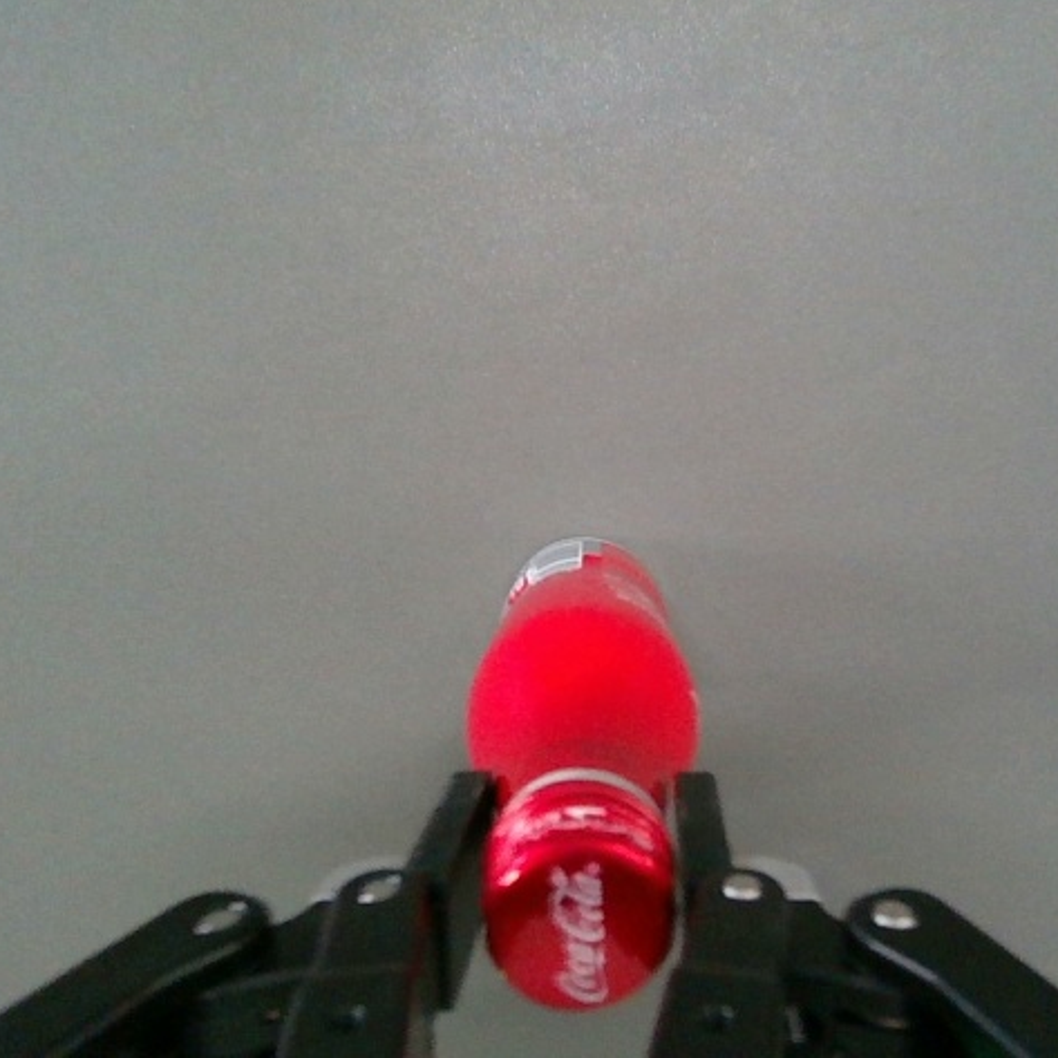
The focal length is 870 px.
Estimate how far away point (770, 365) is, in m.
0.291
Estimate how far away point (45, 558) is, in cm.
29.0
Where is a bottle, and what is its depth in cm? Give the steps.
Position in the image: (584, 698)
Endpoints: (493, 772), (676, 772)
Apparent size = 676 - 493 = 183 px
Physical size: about 3.3 cm
Distance from the camera = focal length * physical size / apparent size = 870 * 3.3 / 183 = 15.7 cm
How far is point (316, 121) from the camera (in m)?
0.277
